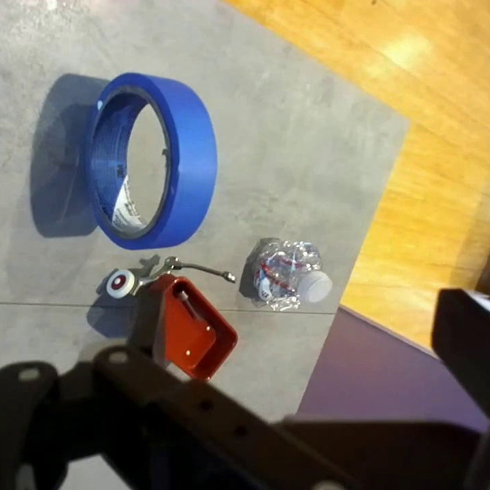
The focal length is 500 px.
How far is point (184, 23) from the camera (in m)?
0.317
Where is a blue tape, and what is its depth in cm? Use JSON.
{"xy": [137, 90], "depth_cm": 24.9}
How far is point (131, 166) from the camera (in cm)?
32.9
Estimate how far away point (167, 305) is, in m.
0.362
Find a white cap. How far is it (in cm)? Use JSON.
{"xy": [316, 284], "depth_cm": 41.5}
